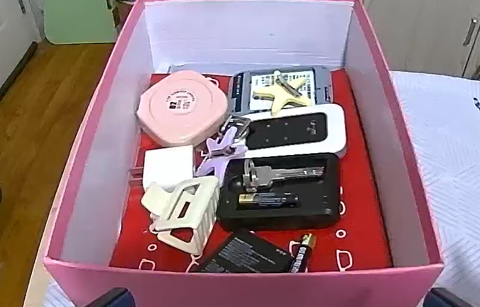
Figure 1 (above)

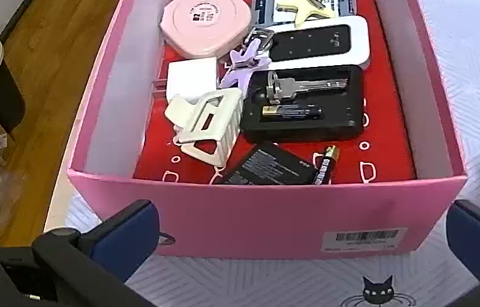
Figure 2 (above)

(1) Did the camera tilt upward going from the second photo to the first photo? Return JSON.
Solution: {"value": "yes"}
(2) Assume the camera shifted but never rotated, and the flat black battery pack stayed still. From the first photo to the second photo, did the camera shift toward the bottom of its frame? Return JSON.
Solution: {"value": "yes"}
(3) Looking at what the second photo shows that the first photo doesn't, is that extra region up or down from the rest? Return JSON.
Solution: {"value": "down"}
